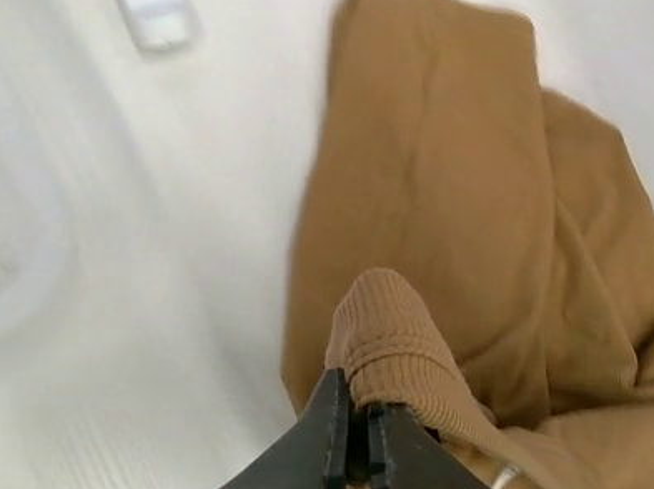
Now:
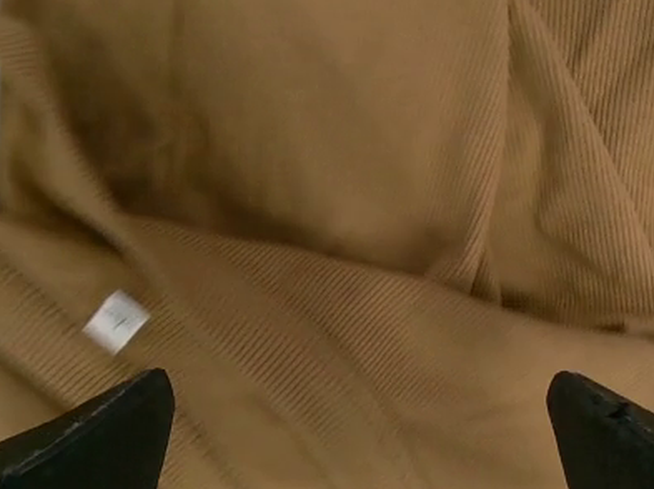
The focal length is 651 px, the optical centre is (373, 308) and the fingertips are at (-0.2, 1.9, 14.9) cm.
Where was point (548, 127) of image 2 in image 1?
[572, 263]
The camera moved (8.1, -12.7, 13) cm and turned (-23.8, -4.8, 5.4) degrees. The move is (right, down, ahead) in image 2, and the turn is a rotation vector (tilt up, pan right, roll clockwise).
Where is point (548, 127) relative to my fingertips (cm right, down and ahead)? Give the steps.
In image 1: (572, 263)
Lens distortion: small
Without the rotation = (572, 263) rotated by (23.8, 4.8, -5.4) degrees = (646, -67)
Parallax in y = -67 - 127 = -194 px
Pixels from centre = -67 - 308 = -375 px
Depth = (focal length * move down - pixels from centre * move ahead) / parallax = (651 * (-12.7) - (-375) * 13) / (-194) = (-8267.7 - (-4875)) / (-194) = -3392.7 / (-194) = 17.5 cm
Right of the camera = (x - centre x) * depth / focal length = (548 - 373) * 17.5 / 651 = 4.7 cm
Down from the camera = (y - centre y) * depth / focal length = (127 - 308) * 17.5 / 651 = -4.9 cm
Offset = (right, down, depth) - fingertips = (4.7, -4.9, 17.5) - (-0.2, 1.9, 14.9) = (4.9, -6.8, 2.6) cm
Between the fingers? no
